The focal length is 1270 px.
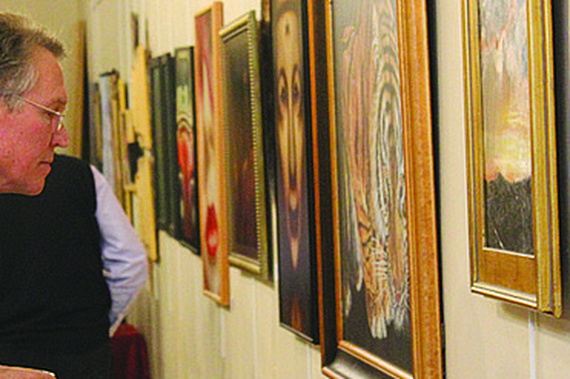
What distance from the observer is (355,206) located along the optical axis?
2.96m

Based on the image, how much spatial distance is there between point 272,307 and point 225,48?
974 millimetres

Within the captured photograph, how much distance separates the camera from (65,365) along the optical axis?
4888mm

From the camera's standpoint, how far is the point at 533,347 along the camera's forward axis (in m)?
2.11

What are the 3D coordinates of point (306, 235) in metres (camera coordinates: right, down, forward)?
(0.06, 0.12, 3.35)

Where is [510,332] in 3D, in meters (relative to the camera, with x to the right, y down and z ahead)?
(0.38, 0.24, 2.20)

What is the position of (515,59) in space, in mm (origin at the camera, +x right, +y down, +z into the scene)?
(361, -206, 2037)

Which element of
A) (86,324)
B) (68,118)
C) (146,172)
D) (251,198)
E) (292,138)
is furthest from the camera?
(68,118)

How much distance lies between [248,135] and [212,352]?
1514mm

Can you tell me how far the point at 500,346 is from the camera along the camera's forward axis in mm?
2253

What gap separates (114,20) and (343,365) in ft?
21.0

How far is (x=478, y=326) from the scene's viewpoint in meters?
2.36

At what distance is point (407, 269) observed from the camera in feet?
8.55

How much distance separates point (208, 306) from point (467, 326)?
10.4ft

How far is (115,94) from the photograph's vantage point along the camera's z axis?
874cm

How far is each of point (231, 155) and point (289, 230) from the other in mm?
1017

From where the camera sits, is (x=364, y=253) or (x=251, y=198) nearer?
(x=364, y=253)

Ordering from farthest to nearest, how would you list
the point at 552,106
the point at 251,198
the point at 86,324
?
the point at 86,324 > the point at 251,198 > the point at 552,106

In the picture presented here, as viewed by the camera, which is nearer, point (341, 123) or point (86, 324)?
point (341, 123)

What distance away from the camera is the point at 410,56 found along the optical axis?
8.24ft

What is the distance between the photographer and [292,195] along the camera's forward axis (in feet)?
11.6

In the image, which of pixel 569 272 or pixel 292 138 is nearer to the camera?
pixel 569 272

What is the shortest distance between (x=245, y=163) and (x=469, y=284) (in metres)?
1.99
